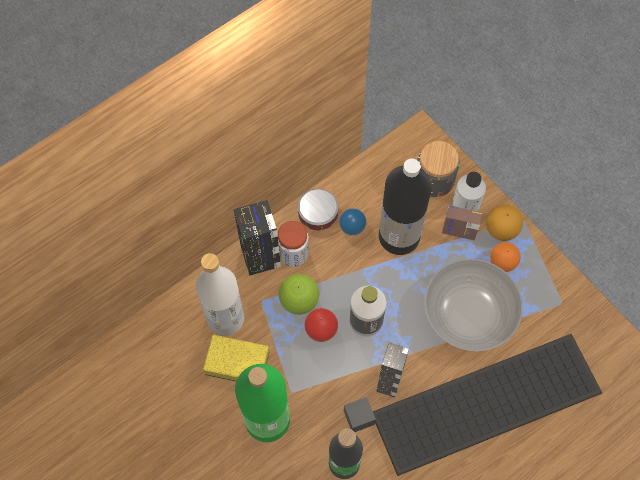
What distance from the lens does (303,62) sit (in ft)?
6.79

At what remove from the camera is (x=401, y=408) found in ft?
6.10

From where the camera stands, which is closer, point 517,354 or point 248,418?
point 248,418

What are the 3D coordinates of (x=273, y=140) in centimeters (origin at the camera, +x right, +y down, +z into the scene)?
(-10.9, -23.4, 226.1)

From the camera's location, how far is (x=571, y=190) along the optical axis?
2.84 meters

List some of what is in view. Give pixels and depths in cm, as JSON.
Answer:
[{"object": "bottle", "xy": [404, 208], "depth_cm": 180.4}, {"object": "box", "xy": [392, 369], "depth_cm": 172.4}]

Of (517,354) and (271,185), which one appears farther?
(271,185)

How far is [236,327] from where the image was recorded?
1.92 m

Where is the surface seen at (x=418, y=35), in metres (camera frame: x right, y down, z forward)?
(0.314, -0.652, 3.067)

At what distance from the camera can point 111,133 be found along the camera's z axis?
1.79 meters

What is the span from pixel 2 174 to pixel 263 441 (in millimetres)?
691

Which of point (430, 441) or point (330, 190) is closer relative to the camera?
point (430, 441)

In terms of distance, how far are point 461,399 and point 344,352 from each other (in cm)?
24.7

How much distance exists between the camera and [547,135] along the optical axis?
291.9cm

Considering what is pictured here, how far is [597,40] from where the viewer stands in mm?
3058

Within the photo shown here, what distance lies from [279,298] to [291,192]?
0.69m

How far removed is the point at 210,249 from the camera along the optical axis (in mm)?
2501

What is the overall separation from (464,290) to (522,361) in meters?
0.19
